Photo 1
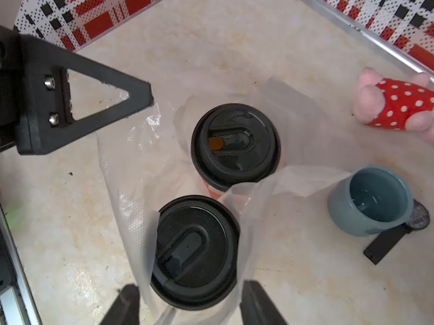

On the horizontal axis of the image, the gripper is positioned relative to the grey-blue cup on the left.
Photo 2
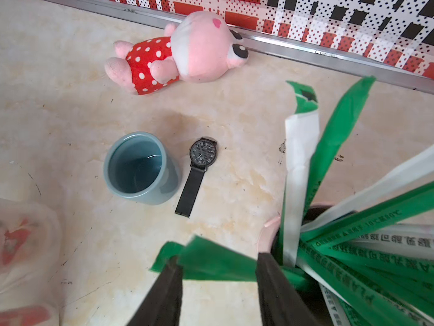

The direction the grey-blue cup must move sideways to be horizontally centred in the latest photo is right.
